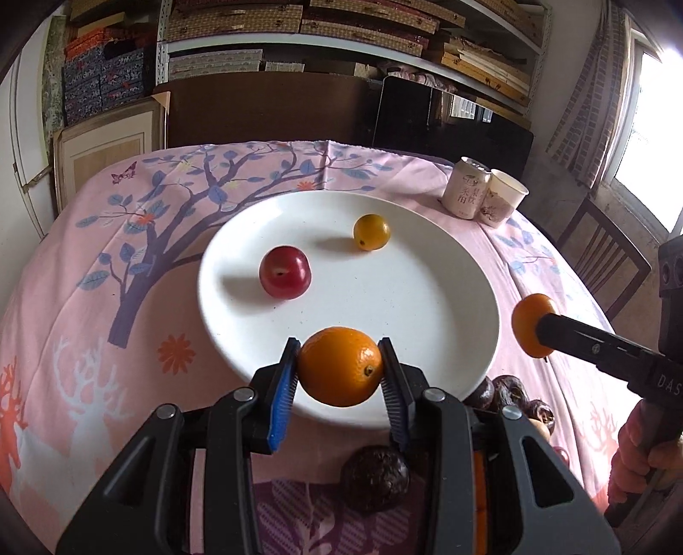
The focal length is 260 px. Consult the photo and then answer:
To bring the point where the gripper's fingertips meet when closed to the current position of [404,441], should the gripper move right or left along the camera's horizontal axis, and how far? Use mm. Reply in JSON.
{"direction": "right", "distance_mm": 20}

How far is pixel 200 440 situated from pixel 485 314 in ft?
0.73

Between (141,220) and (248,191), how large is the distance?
0.15m

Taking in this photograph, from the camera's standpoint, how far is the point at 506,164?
112.0 centimetres

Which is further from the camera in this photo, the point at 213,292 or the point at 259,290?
the point at 259,290

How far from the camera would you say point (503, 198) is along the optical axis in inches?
13.38

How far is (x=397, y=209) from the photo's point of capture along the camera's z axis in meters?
0.30

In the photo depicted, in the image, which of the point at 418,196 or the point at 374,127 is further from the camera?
the point at 374,127

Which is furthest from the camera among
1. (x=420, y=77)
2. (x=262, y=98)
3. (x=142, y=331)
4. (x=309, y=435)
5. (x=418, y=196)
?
(x=420, y=77)

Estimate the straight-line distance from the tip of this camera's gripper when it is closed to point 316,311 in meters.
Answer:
0.08

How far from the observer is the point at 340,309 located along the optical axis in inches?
8.33

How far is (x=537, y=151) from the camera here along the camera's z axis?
41.51 inches

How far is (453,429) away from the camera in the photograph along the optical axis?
0.06 m

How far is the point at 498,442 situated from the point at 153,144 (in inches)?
46.23

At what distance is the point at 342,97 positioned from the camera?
2.877 ft

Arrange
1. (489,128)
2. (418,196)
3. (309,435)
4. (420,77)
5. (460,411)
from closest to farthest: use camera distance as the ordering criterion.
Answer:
(460,411) < (309,435) < (418,196) < (420,77) < (489,128)

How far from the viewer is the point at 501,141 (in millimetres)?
1032

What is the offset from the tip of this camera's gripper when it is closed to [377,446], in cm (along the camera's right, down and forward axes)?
(2.4, 6.3, 0.2)

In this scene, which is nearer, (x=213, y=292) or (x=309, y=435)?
(x=309, y=435)

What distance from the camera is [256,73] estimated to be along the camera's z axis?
29.12 inches

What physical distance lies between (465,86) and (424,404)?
149.7 cm

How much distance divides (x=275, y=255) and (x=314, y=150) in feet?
1.14

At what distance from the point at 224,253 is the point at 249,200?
0.14m

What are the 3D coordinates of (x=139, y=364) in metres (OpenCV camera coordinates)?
(-0.150, 0.063, 0.149)

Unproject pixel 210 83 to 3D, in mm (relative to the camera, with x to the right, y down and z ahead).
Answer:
(-494, -765, 711)

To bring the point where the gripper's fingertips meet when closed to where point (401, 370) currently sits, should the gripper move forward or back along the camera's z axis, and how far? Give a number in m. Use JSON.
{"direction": "back", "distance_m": 0.039}

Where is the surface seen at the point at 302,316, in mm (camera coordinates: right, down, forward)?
(-27, 27, 200)
